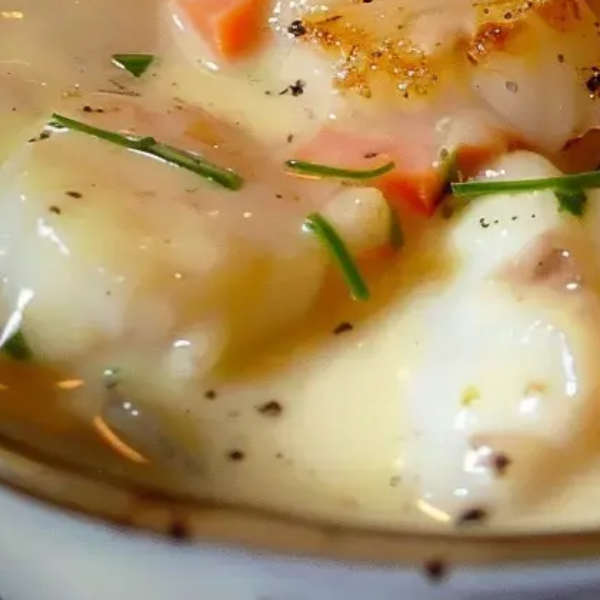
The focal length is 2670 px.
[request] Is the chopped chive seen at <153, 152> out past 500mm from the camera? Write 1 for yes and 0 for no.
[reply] 0
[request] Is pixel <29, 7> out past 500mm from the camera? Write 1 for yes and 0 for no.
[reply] 0
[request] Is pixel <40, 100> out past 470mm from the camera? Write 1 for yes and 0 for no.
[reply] 0
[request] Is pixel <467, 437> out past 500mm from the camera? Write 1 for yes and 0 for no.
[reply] 0
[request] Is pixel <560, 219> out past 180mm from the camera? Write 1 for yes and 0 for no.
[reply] 1
